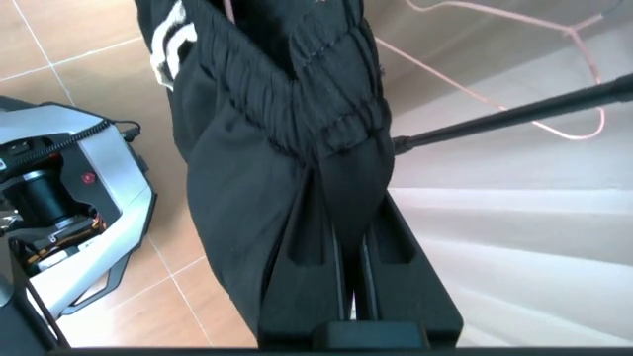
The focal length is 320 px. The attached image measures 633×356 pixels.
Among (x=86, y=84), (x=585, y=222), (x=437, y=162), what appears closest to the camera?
(x=585, y=222)

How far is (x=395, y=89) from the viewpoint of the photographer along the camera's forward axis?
0.878 m

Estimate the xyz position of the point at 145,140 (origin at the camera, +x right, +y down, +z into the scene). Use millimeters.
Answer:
(-594, -131, 1123)

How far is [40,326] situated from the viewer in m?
0.321

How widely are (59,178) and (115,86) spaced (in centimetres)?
39.3

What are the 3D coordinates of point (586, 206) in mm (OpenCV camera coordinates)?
(485, 51, 556)

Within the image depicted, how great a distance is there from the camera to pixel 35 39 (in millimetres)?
1014

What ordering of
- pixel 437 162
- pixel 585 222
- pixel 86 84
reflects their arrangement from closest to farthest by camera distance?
pixel 585 222 → pixel 437 162 → pixel 86 84

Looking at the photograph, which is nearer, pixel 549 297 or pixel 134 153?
pixel 549 297

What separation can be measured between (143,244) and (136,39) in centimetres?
73.0

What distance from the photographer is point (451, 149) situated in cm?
78.3

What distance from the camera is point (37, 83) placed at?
101.4 centimetres

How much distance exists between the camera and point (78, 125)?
87.4cm

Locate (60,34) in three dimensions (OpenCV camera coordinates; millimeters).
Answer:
(-836, -476, 1037)

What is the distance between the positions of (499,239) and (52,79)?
4.639 feet

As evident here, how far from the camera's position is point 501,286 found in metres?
0.816

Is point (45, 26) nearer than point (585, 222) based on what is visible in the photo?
No

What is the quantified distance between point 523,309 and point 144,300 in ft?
3.861

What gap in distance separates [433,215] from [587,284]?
38.7 cm

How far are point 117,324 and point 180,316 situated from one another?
0.204m

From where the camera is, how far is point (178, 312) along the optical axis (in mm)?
1153

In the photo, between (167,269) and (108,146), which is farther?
(167,269)

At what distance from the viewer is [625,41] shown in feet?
1.396
